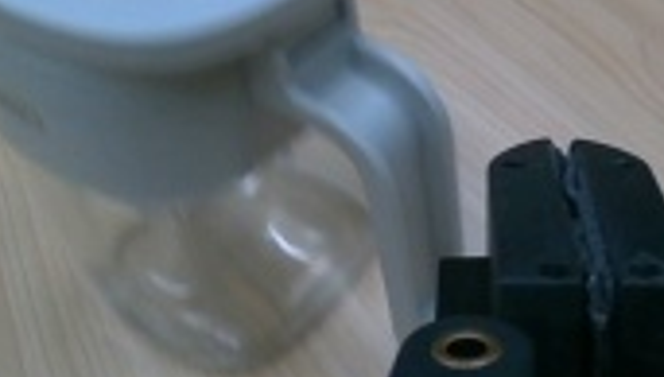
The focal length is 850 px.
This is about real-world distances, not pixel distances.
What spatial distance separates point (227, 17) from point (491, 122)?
0.155m

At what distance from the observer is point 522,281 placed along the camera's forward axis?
0.077 m

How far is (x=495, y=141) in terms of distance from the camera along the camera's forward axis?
0.276 meters

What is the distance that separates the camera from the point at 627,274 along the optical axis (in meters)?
0.075

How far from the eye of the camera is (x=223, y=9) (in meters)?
0.146

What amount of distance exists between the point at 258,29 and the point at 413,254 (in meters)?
0.058

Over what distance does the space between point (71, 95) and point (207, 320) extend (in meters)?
0.096

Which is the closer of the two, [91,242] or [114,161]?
[114,161]

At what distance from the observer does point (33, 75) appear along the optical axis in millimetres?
163

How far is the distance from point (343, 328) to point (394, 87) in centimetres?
9.1

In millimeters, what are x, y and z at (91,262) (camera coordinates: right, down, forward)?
(-67, 21, 262)

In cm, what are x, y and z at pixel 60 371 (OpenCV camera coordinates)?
(-6.9, 4.7, 23.9)

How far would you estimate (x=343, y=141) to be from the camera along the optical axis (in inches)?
6.40

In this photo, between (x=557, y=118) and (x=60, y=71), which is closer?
(x=60, y=71)

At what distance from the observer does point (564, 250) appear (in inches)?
3.22

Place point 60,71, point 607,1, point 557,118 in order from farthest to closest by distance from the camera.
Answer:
1. point 607,1
2. point 557,118
3. point 60,71

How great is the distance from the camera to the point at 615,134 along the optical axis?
274 mm

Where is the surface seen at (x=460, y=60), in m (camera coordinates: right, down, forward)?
(0.047, -0.047, 0.305)

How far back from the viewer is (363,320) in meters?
0.240

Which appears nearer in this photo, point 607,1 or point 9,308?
point 9,308

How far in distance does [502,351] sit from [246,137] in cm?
11.0

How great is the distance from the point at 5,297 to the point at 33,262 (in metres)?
0.012

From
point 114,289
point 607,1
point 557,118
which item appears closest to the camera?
point 114,289
